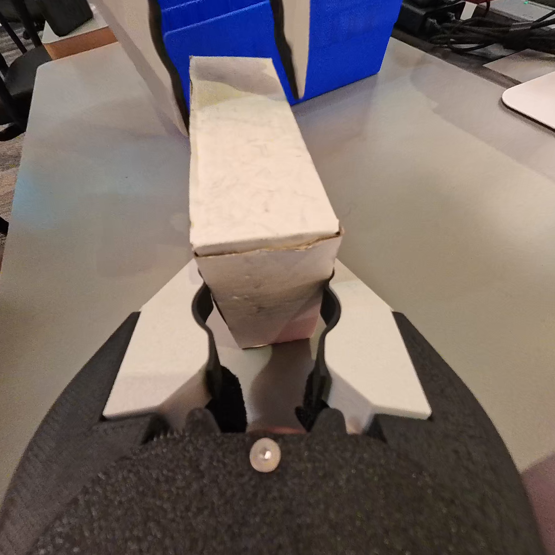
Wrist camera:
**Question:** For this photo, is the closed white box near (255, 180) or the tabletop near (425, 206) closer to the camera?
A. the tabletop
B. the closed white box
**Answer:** B. the closed white box

